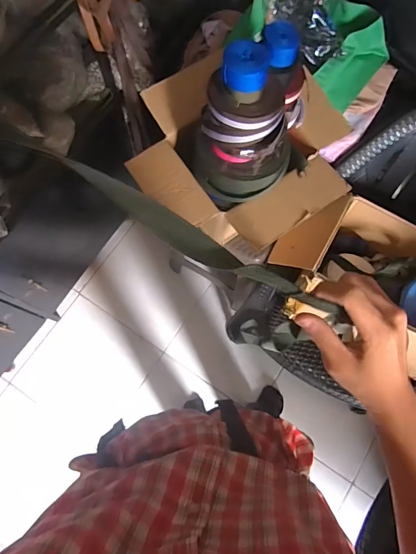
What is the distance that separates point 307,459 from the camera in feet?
1.57

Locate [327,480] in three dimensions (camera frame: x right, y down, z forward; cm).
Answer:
(40.5, 69.3, 129.3)

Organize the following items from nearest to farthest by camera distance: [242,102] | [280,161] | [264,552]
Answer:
[264,552]
[242,102]
[280,161]

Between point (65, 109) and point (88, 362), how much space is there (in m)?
0.91

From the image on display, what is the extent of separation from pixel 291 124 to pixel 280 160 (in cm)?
17.2

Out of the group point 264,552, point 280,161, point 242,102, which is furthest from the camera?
point 280,161

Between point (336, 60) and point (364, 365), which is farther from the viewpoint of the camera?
point (336, 60)

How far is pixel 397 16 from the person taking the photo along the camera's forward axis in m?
0.88

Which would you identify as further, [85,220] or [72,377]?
[72,377]

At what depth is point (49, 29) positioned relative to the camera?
27.32 inches

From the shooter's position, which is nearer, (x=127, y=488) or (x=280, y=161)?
(x=127, y=488)

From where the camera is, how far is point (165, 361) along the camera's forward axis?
1.40 meters

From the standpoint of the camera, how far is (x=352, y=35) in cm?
91.9

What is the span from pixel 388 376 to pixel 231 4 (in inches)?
39.26

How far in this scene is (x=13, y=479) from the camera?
1332 millimetres

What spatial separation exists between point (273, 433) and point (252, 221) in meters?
0.45

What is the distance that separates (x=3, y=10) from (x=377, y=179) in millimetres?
933

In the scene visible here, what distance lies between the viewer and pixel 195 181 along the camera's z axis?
81.8cm

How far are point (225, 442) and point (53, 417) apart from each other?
3.654ft

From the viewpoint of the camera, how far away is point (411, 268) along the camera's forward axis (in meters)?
1.00

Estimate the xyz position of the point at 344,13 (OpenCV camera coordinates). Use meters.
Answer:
(0.334, -0.648, 0.932)

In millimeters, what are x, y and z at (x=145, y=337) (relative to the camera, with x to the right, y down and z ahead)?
(-235, 227, 1424)

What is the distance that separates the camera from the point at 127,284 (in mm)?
1469
